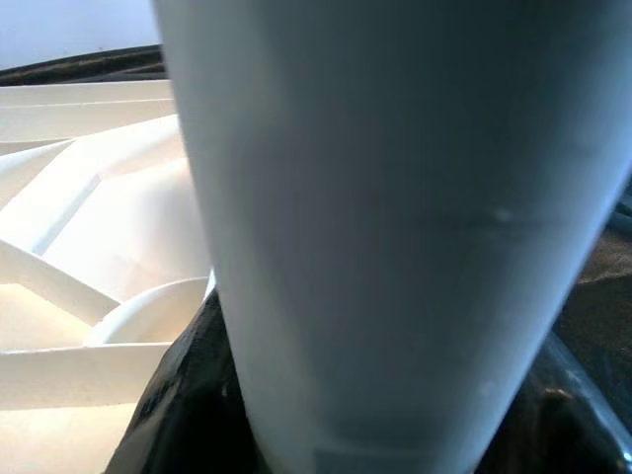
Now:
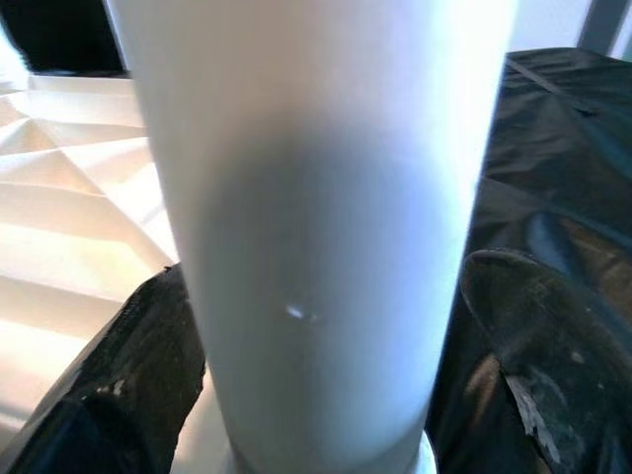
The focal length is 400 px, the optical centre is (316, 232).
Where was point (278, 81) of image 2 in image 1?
out of view
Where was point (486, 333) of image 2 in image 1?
on the gripper
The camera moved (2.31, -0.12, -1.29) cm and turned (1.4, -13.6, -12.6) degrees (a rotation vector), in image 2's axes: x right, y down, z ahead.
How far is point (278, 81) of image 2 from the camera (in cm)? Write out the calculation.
Same point in image 1: out of view, so can't triangulate
Depth ≈ 4.2 cm
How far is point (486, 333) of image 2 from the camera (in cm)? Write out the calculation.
Same point in image 1: it moves with the camera, so can't triangulate
Depth ≈ 8.7 cm
